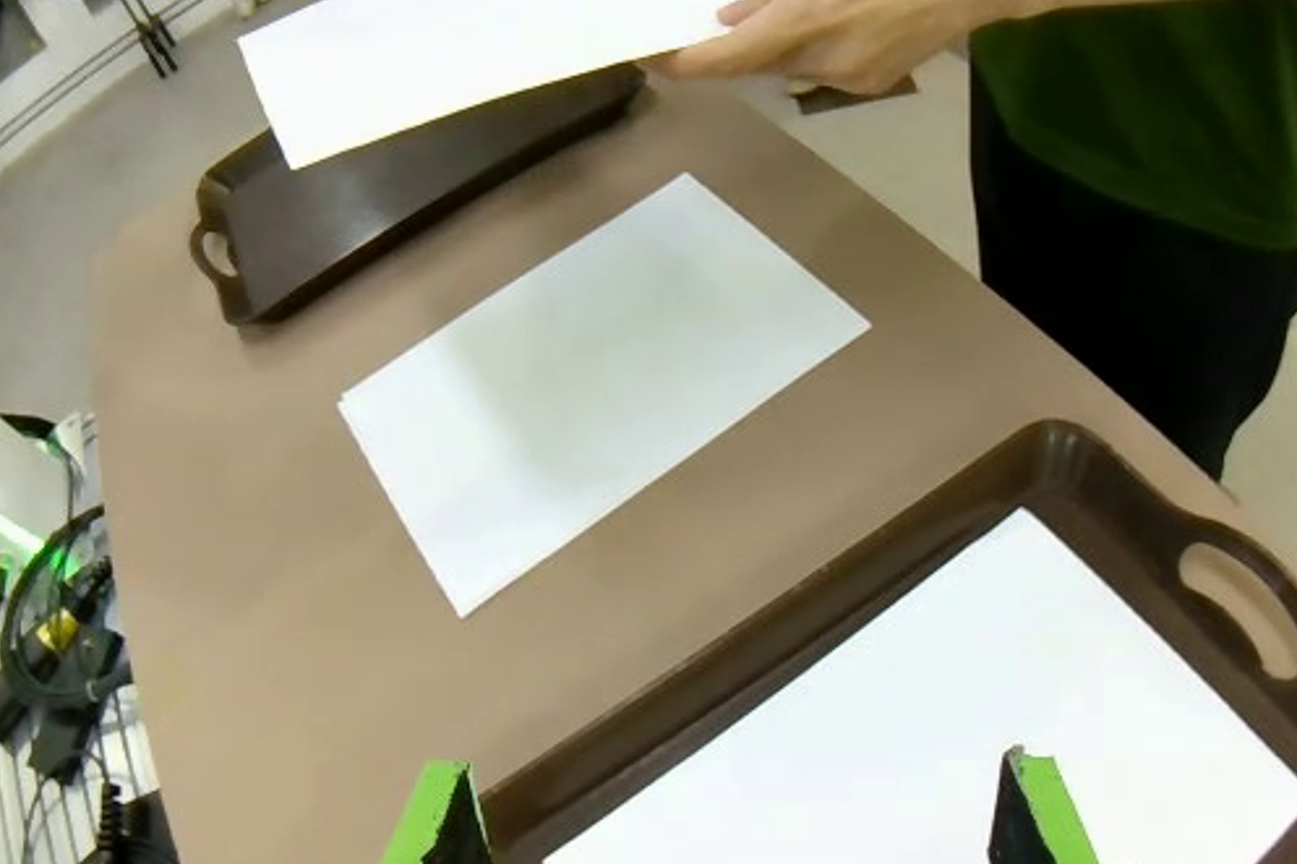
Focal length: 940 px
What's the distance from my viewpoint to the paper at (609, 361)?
0.585m
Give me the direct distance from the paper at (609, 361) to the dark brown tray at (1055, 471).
0.280m
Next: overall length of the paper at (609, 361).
0.297m
